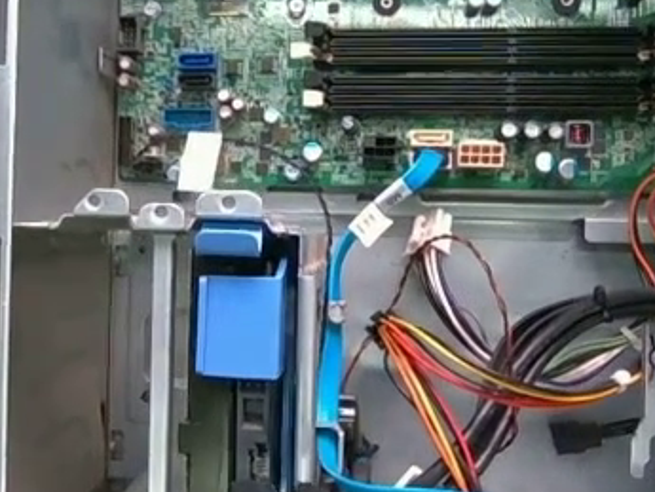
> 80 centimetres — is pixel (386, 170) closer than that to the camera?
yep
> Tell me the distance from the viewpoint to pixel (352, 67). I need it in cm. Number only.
32.8
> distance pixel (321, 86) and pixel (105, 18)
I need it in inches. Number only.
4.0
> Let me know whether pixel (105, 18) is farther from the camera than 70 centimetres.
nope
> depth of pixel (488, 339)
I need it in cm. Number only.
34.0
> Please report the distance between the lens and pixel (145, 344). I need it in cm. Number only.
35.2
